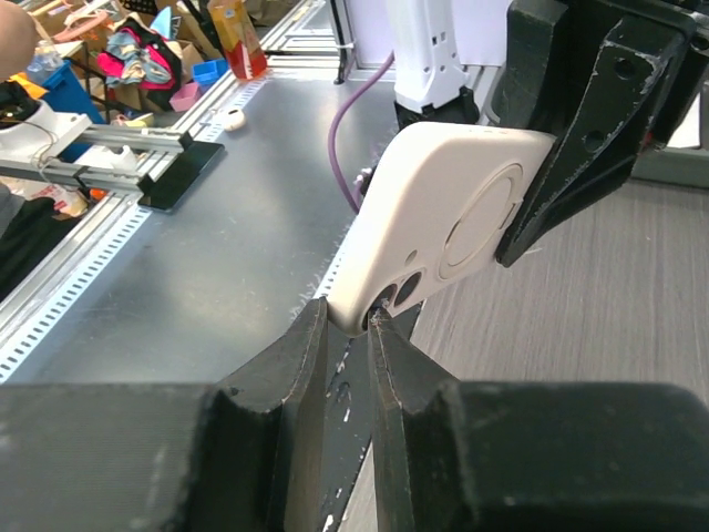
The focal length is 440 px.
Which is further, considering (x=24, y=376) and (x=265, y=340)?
(x=24, y=376)

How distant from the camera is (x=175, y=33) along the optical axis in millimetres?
2622

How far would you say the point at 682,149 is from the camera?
1.559 ft

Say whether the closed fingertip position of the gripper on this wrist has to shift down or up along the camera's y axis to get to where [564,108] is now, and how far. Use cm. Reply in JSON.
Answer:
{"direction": "up", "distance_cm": 9.1}

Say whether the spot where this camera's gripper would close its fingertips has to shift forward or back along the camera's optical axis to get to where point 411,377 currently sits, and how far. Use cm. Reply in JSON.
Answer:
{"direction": "back", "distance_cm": 6.5}

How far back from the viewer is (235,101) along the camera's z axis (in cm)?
85.0

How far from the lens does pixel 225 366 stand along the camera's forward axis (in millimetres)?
486

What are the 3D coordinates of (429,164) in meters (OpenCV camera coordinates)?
(0.021, -0.030, 0.127)

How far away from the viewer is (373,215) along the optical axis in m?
0.13

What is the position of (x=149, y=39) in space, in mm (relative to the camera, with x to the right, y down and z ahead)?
(-1179, -1286, 2443)

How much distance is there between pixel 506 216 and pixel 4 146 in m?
0.96

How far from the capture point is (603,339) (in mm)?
422

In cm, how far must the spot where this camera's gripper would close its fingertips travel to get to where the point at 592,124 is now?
12.5

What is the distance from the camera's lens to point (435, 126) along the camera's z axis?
13.1 cm

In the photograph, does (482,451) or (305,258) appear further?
(305,258)

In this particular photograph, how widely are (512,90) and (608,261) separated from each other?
1.175 feet

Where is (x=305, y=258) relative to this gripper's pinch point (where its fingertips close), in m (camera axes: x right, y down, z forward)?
(-0.063, -0.027, 0.412)

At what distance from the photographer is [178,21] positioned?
2.64 m

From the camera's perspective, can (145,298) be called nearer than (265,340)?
No

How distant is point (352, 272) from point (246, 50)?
84.9 cm

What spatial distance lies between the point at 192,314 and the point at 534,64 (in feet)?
1.58

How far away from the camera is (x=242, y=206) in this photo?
649 mm

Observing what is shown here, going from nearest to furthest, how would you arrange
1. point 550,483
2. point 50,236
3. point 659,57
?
point 550,483 < point 659,57 < point 50,236

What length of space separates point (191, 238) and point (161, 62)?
222.4cm

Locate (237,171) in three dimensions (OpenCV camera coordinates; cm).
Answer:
(-19.3, -15.4, 70.7)

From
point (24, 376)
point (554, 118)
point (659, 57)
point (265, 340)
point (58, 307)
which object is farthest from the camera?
point (58, 307)

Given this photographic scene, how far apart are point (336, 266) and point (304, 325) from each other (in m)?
0.42
